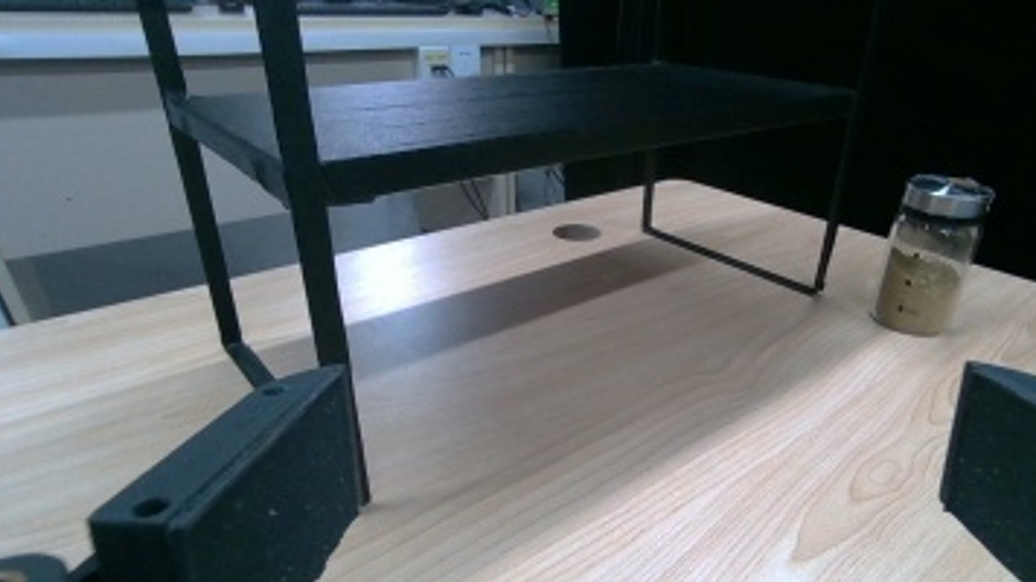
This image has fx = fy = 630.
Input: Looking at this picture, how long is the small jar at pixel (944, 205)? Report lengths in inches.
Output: 5 in
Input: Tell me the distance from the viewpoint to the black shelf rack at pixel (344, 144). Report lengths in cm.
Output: 30 cm
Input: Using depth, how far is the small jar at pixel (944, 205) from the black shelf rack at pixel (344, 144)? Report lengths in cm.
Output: 47 cm
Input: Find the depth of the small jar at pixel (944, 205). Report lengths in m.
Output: 0.52 m
